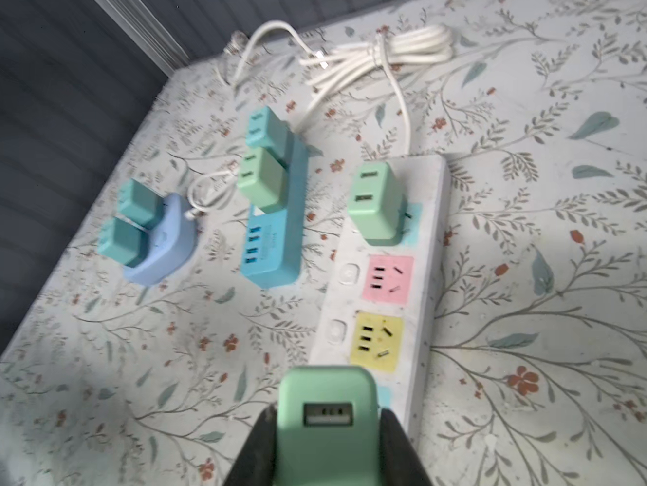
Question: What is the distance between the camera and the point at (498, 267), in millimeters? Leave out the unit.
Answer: 230

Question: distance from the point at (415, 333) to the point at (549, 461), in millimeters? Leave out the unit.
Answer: 92

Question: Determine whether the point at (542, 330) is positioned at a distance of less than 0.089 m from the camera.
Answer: nope

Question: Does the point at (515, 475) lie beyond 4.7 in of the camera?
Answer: yep

